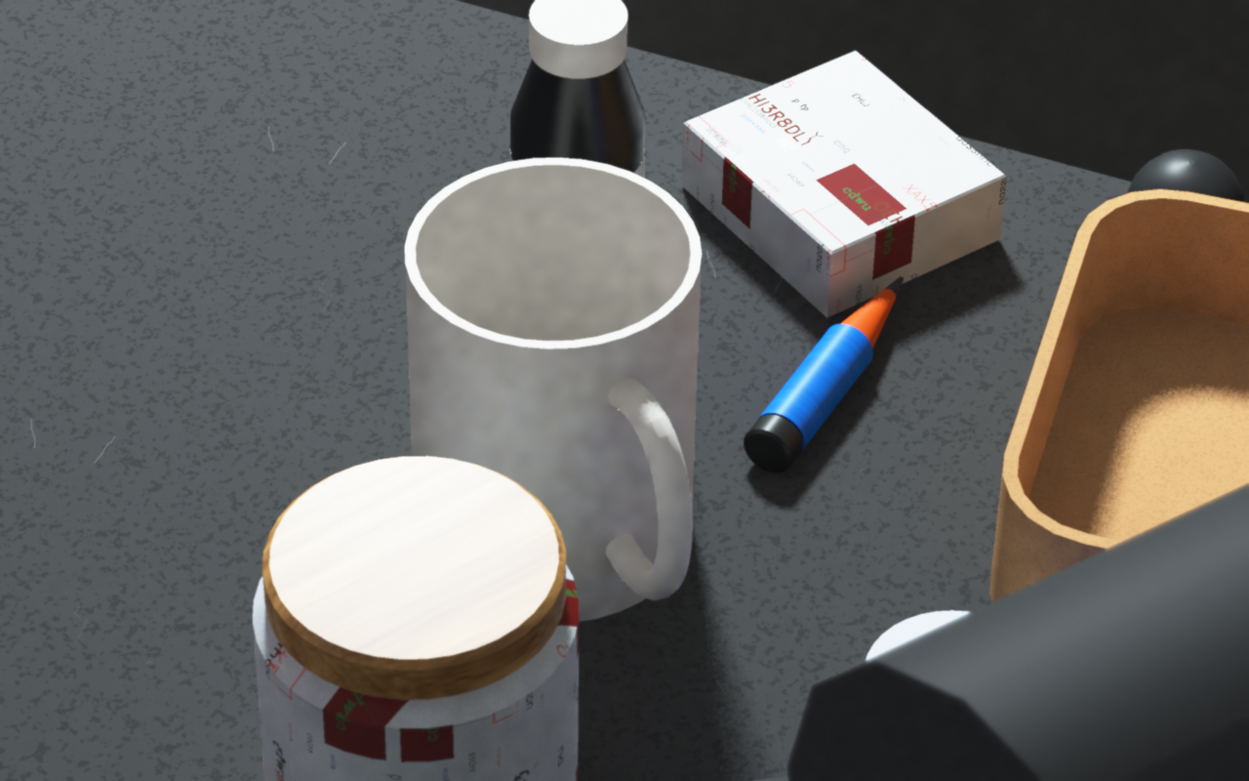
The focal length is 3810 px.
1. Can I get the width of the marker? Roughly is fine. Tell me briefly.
17 mm wide.
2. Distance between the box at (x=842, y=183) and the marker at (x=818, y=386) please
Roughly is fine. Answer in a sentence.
The distance is about 89 mm.
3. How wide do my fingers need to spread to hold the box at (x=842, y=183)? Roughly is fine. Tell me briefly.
roughly 90 mm
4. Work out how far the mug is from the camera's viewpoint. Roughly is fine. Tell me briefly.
Depth: 1089 mm.
